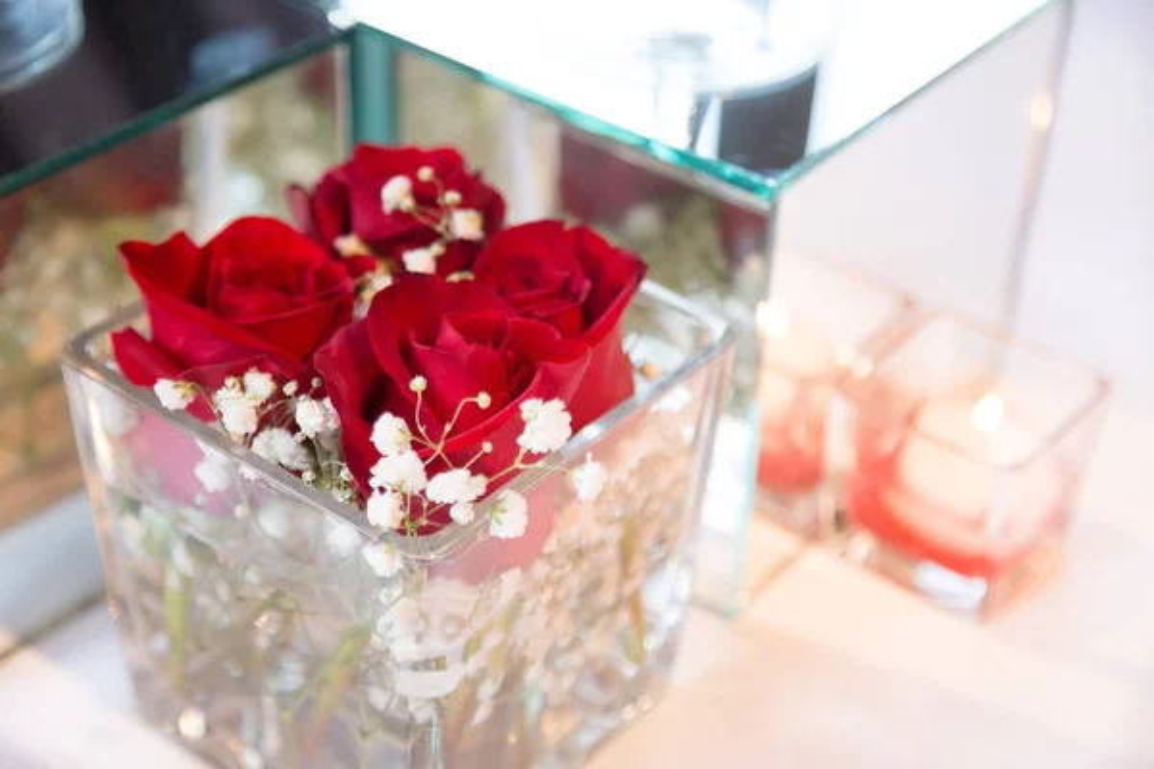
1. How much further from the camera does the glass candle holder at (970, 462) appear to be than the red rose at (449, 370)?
119 millimetres
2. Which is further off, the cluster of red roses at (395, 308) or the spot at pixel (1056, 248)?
the spot at pixel (1056, 248)
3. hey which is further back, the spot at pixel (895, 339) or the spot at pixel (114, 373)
the spot at pixel (895, 339)
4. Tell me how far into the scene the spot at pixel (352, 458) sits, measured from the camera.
455 millimetres
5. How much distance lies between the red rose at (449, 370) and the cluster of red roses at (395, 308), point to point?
17 millimetres
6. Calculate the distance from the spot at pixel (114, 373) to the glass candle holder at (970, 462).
212 millimetres
